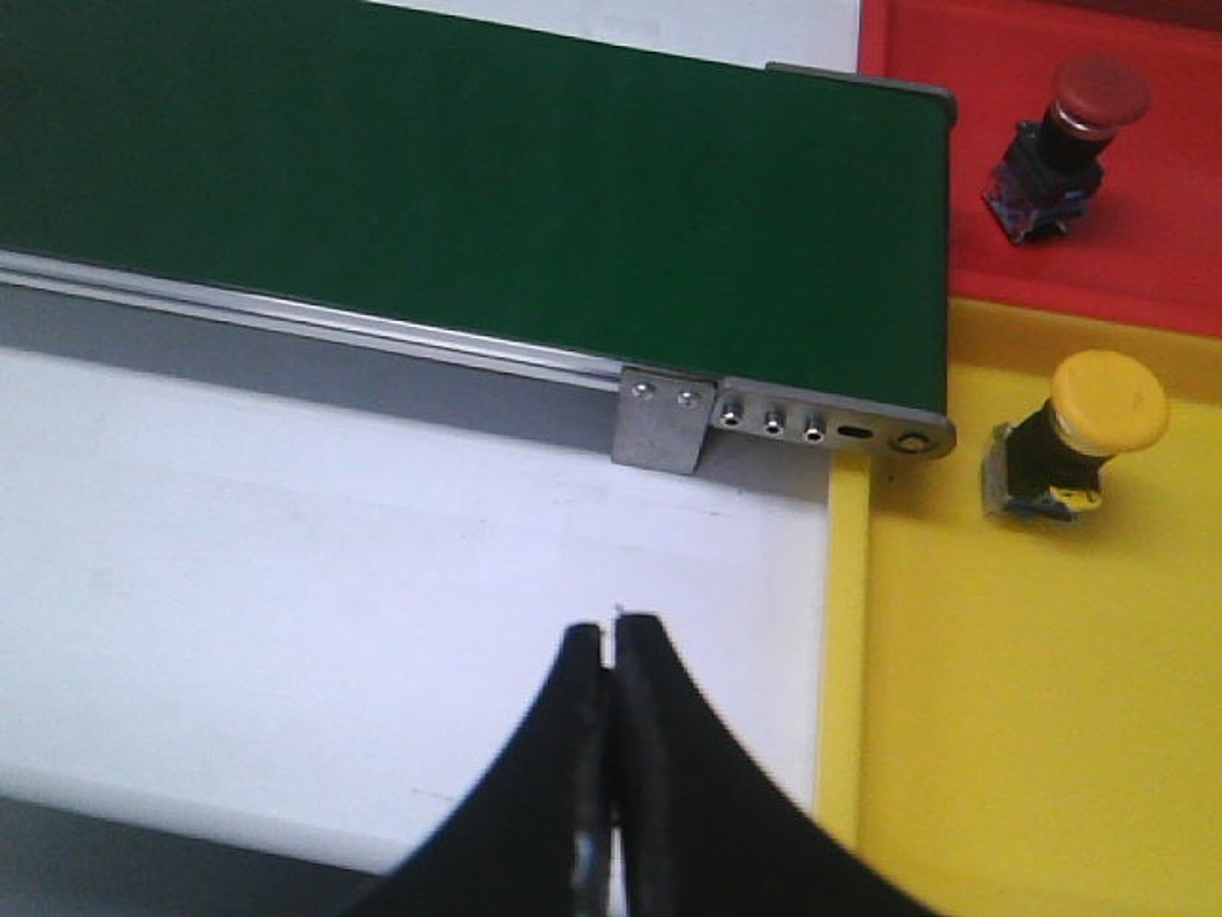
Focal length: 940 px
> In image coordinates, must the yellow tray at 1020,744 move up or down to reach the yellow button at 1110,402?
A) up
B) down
A
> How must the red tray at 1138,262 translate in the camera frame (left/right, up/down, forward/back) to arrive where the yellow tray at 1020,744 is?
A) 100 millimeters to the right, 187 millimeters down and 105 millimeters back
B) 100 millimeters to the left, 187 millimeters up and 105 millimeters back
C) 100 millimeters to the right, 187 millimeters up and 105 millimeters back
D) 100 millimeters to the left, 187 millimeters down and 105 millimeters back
D
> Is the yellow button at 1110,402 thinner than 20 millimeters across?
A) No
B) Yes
A
